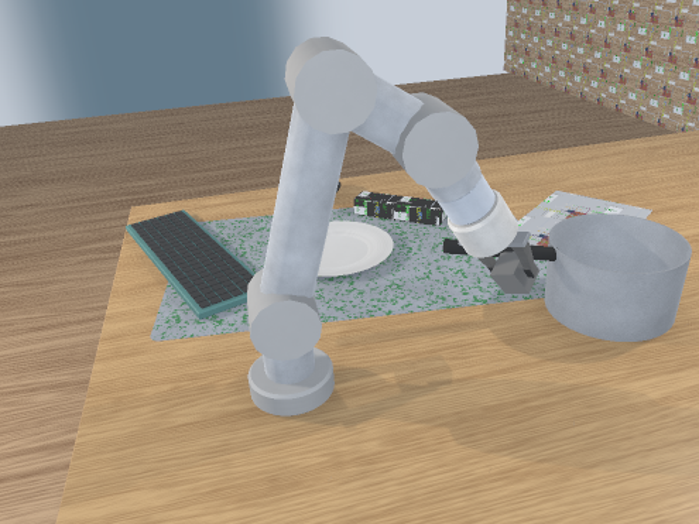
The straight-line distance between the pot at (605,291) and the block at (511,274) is 160 millimetres.
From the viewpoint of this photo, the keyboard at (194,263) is 1133 millimetres away.
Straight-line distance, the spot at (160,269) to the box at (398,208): 489 millimetres.
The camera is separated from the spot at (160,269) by 1136 millimetres.
